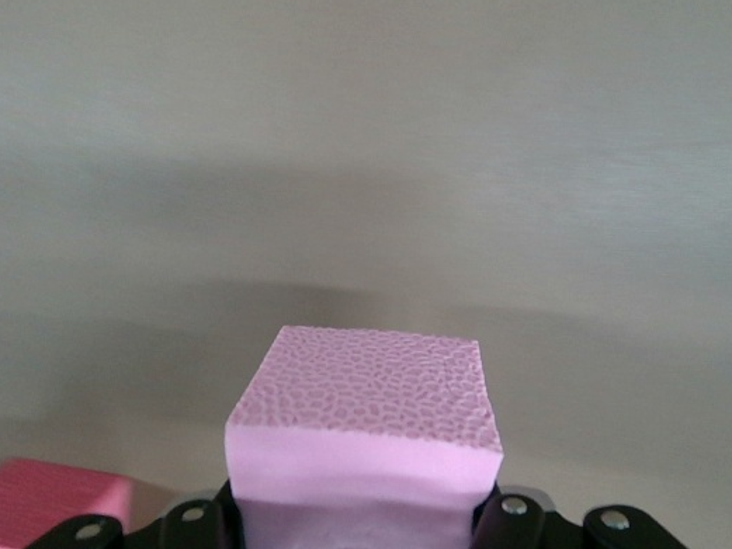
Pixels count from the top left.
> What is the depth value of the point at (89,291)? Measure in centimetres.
It's about 27.1 centimetres away.
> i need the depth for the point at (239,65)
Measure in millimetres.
247 millimetres from the camera.
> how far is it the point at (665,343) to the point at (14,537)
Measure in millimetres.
Approximately 273 millimetres.
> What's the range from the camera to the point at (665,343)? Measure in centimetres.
The depth is 24.9 centimetres.
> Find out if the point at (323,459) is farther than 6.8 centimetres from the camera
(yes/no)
Yes
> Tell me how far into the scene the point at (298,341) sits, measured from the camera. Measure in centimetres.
That's 16.3 centimetres.
